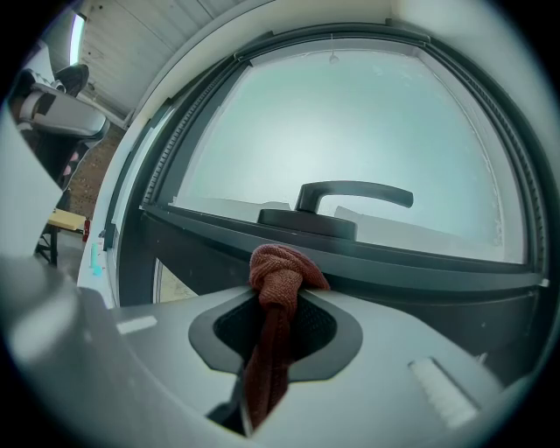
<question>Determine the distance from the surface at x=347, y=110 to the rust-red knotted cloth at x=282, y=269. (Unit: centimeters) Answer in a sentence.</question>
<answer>As the crow flies, the surface at x=347, y=110 to the rust-red knotted cloth at x=282, y=269 is 30.2 cm.</answer>
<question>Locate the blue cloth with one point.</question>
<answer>I don't see the blue cloth anywhere in the frame.</answer>
